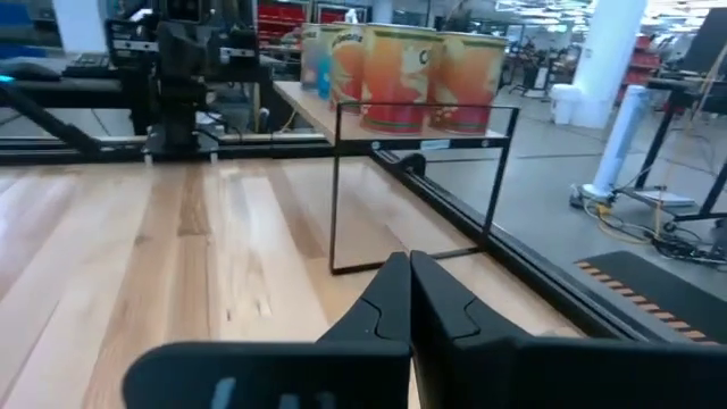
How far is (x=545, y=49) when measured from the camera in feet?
16.36

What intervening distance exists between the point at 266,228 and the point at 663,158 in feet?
13.81

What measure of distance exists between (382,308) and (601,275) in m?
2.37

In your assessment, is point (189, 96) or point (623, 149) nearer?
point (189, 96)

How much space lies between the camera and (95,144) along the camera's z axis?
62.3cm

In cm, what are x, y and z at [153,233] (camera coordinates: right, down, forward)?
(-26.0, 3.3, 44.4)

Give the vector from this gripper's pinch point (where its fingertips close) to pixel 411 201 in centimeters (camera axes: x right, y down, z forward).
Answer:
(6.1, -2.6, 49.1)

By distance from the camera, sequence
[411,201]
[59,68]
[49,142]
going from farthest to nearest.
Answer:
[59,68] → [49,142] → [411,201]

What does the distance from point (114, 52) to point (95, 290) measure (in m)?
0.29

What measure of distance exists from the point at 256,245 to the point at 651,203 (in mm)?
3447

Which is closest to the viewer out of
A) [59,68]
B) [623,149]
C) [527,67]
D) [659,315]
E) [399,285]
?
[399,285]

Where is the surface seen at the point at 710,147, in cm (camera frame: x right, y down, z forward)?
(357.5, -61.7, 380.6)

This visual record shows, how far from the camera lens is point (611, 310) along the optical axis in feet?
1.20

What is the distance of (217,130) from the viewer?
765mm

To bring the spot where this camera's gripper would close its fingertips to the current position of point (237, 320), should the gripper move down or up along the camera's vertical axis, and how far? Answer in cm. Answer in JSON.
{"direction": "down", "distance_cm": 8.4}

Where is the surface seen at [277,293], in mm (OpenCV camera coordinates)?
(-90, 87, 365)

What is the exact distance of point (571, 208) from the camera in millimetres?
2923

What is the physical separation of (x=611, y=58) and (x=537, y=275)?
4.96 m

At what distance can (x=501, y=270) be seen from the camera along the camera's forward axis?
43.8 cm

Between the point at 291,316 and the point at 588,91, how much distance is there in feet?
16.92

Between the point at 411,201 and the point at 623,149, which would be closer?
the point at 411,201

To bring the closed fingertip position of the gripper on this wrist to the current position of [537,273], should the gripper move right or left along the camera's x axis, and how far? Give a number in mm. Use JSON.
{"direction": "right", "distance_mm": 180}

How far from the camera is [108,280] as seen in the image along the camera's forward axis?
36.0 cm

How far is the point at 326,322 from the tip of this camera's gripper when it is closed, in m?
0.25

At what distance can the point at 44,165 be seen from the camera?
23.61 inches

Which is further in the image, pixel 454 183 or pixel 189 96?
pixel 454 183

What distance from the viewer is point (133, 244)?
1.372 ft
